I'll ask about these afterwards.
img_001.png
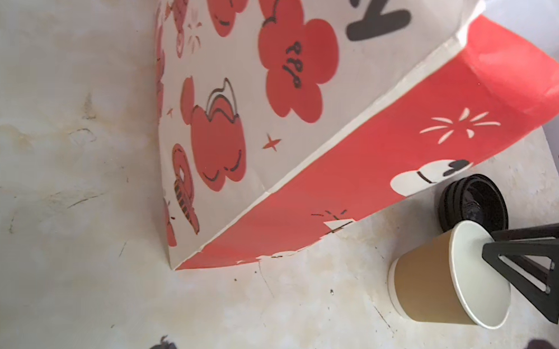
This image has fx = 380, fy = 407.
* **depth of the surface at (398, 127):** 4 in
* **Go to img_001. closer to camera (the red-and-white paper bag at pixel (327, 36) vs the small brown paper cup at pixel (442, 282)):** the red-and-white paper bag
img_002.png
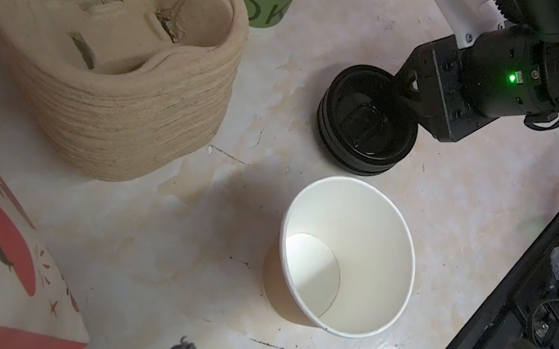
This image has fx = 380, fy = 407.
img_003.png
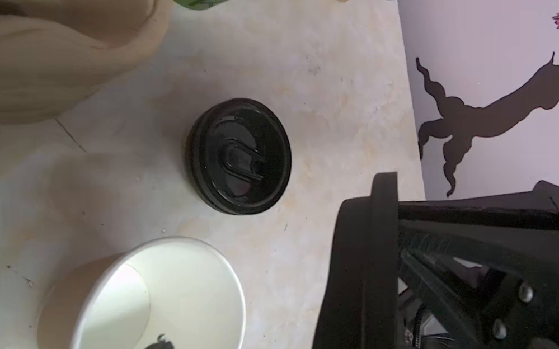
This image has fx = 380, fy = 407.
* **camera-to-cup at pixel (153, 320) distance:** 11 in
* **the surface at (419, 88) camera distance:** 27 in
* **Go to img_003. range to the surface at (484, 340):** 6 in
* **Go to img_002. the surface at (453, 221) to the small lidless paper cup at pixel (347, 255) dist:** 6 in
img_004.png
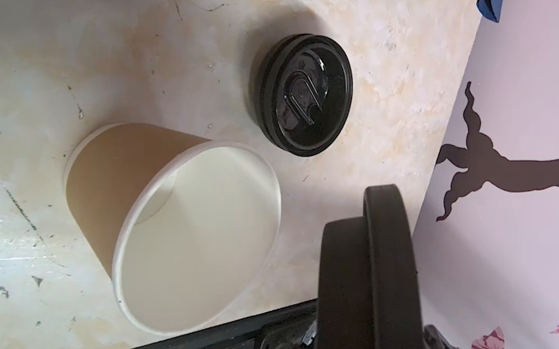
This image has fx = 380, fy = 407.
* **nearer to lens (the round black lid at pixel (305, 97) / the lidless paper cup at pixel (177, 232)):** the lidless paper cup
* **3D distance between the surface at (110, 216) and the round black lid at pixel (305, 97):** 7 in
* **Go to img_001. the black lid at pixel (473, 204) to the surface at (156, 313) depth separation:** 7 in
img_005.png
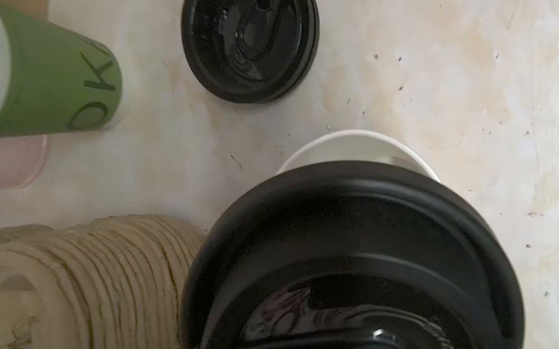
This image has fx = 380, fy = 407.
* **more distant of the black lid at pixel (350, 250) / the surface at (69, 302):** the surface at (69, 302)
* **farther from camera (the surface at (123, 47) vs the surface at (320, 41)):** the surface at (123, 47)
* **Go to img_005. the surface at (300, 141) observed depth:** 10 in
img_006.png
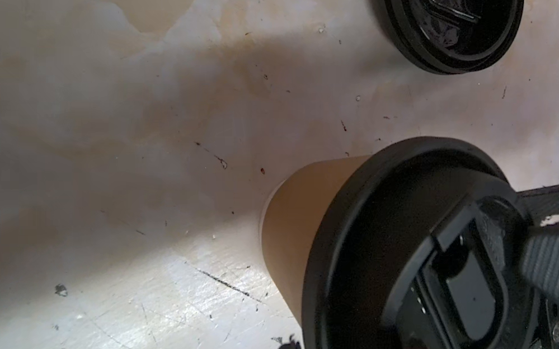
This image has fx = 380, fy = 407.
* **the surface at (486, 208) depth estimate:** 4 in
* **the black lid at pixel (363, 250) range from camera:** 4 in
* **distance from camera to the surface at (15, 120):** 6 in
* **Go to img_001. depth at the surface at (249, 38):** 6 in
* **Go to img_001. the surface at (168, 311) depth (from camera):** 11 in
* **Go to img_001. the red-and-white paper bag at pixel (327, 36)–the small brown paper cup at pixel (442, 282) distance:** 11 in
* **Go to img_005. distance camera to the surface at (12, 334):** 9 in
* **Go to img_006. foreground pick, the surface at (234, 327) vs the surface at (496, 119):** the surface at (234, 327)
